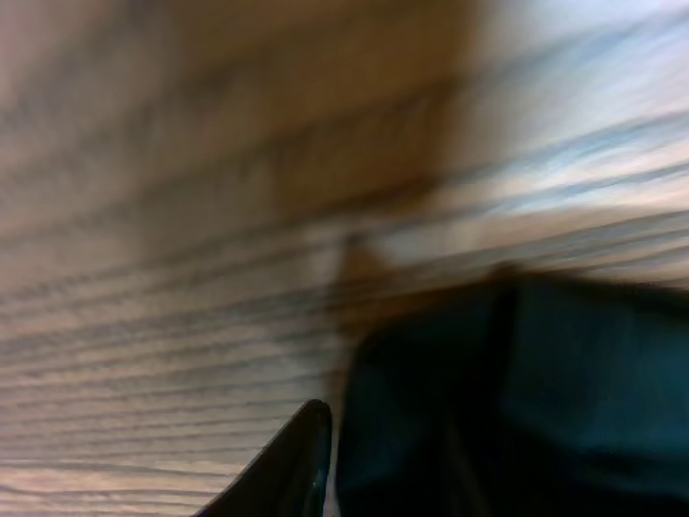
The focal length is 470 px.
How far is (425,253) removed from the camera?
8.8 centimetres

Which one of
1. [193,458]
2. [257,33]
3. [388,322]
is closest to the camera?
[257,33]

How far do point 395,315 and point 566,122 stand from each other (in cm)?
4.9

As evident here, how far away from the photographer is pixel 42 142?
0.089 metres

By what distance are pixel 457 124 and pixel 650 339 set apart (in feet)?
0.189

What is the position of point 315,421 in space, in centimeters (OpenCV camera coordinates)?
(-0.5, 2.9, 8.4)

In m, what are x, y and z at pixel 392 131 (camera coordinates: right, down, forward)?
(0.008, -0.021, 0.078)

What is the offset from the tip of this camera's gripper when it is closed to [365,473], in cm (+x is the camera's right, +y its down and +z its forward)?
(-0.3, 1.7, 1.4)

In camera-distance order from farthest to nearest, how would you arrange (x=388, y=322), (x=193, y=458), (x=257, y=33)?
1. (x=193, y=458)
2. (x=388, y=322)
3. (x=257, y=33)

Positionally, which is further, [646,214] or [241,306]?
[241,306]

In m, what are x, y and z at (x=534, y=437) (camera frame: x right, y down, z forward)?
(0.042, 0.039, 0.099)

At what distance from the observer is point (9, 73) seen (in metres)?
0.083

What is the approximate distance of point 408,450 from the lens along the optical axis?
10.3cm

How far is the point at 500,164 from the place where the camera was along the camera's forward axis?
0.078 metres

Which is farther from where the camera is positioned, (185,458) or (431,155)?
(185,458)

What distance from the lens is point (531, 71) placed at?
0.070 meters

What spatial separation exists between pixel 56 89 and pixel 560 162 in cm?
8.6

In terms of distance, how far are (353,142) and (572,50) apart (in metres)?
0.037

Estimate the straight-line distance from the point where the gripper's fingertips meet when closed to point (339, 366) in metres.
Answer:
0.017

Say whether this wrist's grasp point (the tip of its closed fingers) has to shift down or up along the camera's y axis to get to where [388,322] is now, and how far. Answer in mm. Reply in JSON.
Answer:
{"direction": "up", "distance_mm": 21}

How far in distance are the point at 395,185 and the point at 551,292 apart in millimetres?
37

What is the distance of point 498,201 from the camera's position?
0.266 feet

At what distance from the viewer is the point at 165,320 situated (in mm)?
106

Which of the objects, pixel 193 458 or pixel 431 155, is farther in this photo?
pixel 193 458

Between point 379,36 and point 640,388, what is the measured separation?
3.30 inches

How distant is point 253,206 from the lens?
3.49 inches

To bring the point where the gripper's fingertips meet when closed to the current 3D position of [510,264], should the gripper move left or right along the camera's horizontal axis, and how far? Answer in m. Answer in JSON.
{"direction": "right", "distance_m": 0.024}
